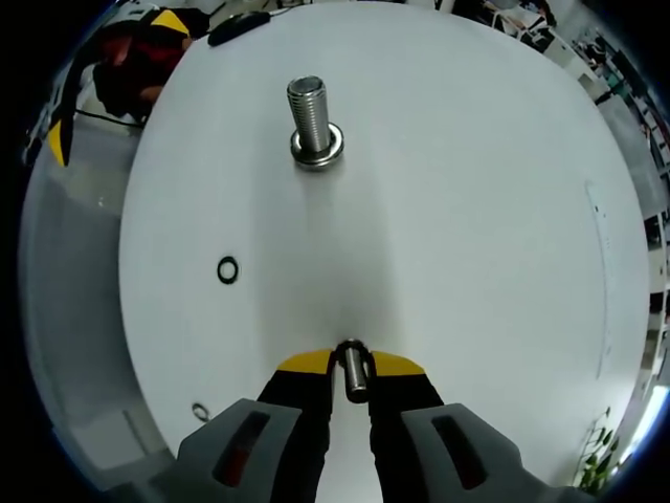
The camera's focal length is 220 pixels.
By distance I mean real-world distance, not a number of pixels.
how far is it pixel (x=330, y=368) to pixel (x=410, y=260) Approx. 8.4 cm.
how far is it pixel (x=378, y=249) to pixel (x=329, y=91) Approx. 14.9 cm.
how far is it pixel (x=171, y=243) to pixel (x=399, y=198) Approx. 18.1 cm.
Tell me if pixel (x=171, y=243) is nearer to the camera than 32 cm. Yes.
How far is pixel (x=378, y=249) from where the picture was taken? Approx. 13.9 cm.
Is pixel (x=329, y=91) nearer to the camera than pixel (x=410, y=260), or the other way round? Pixel (x=410, y=260).
Which is at a greater distance from the camera, pixel (x=399, y=198) or pixel (x=330, y=368)? Pixel (x=399, y=198).
